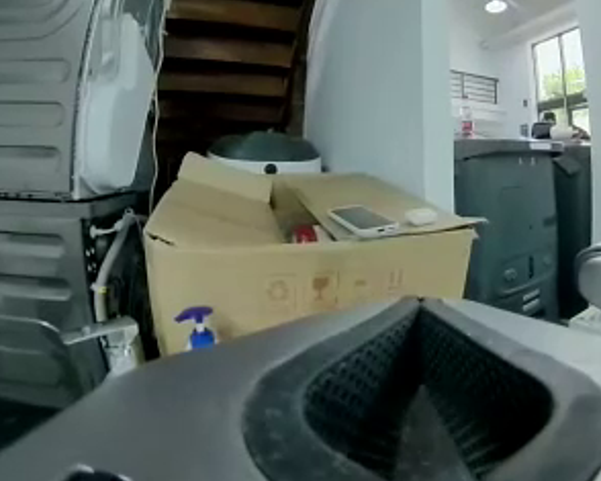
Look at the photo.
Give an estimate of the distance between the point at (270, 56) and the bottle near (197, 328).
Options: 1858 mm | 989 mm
1858 mm
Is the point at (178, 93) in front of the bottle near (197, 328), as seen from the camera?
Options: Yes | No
No
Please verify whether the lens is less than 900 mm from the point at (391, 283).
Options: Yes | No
Yes
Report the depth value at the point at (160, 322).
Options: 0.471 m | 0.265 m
0.471 m
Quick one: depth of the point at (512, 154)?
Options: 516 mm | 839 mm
839 mm
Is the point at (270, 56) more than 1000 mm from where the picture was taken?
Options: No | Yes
Yes
